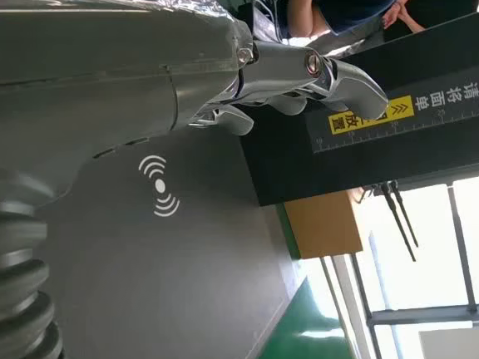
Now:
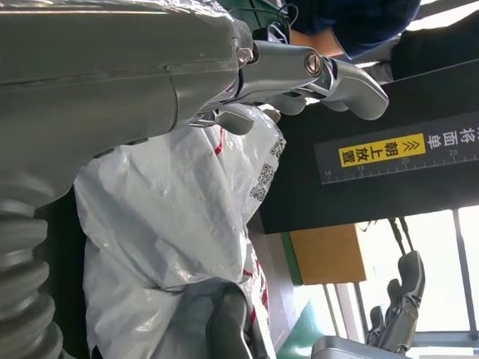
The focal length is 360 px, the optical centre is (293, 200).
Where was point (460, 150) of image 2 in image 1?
[447, 110]
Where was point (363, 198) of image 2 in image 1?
[355, 164]
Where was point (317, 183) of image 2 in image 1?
[309, 151]
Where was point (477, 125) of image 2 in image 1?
[464, 84]
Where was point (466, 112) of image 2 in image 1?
[452, 71]
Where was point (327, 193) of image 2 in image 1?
[319, 161]
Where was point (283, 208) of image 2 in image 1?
[277, 179]
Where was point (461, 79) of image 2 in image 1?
[446, 38]
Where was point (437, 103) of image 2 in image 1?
[423, 64]
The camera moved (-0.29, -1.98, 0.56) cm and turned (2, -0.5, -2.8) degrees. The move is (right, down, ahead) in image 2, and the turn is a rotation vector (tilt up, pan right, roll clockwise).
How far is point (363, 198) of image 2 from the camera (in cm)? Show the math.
Match in image 1: (355, 164)
Lens distortion: small
Without the rotation = (355, 164) rotated by (-2, 0.5, 2.8) degrees = (359, 180)
Parallax in y = 180 - 198 = -18 px
Pixels from centre = 180 - 200 = -20 px
Depth = (focal length × move down - pixels from centre × move ahead) / parallax = (360 × (-1.98) - (-20) × 0.56) / (-18) = (-712.8 - (-11.2)) / (-18) = -701.6 / (-18) = 39.0 cm
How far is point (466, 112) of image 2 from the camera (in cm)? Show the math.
Match in image 1: (452, 71)
Lens distortion: small
Without the rotation = (452, 71) rotated by (-2, 0.5, 2.8) degrees = (460, 92)
Parallax in y = 92 - 112 = -20 px
Pixels from centre = 92 - 200 = -108 px
Depth = (focal length × move down - pixels from centre × move ahead) / parallax = (360 × (-1.98) - (-108) × 0.56) / (-20) = (-712.8 - (-60.48)) / (-20) = -652.32 / (-20) = 32.6 cm
